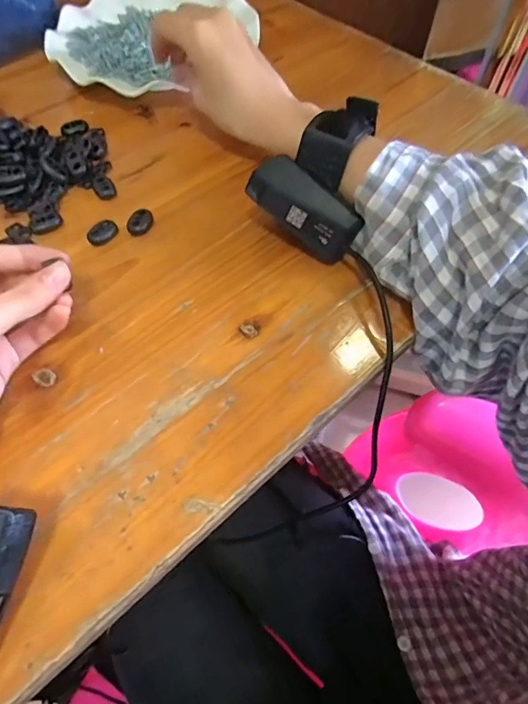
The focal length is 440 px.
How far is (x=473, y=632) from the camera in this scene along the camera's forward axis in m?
0.388

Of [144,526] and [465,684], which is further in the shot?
[465,684]

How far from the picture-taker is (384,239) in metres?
0.249

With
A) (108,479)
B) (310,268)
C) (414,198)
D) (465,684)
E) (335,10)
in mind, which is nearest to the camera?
(108,479)

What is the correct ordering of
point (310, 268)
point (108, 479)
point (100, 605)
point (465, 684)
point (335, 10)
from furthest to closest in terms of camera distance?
point (335, 10) > point (465, 684) > point (310, 268) > point (108, 479) > point (100, 605)

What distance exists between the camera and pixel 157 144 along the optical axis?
1.168ft

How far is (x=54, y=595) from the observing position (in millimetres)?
192

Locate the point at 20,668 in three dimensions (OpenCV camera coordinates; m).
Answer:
(-0.098, 0.128, 0.178)

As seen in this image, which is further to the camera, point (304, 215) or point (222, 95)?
point (222, 95)

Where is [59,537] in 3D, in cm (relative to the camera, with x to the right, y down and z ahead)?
(-9.4, 8.6, 20.3)

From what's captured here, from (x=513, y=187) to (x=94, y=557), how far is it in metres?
0.276

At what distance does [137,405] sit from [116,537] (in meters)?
0.067

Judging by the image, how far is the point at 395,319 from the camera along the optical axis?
0.879 ft

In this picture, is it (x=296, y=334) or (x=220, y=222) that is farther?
(x=220, y=222)

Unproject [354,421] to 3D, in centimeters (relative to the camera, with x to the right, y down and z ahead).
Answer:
(21.8, 16.7, 105.9)

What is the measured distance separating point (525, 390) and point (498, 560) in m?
0.176

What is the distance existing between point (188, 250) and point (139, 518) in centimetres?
17.1

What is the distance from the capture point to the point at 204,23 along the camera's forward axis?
0.287 meters

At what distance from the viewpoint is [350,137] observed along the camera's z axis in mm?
273

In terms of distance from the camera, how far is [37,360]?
25.2 cm

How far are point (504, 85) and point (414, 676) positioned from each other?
536 millimetres

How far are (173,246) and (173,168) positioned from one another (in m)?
0.081

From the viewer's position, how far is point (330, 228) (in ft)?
0.871
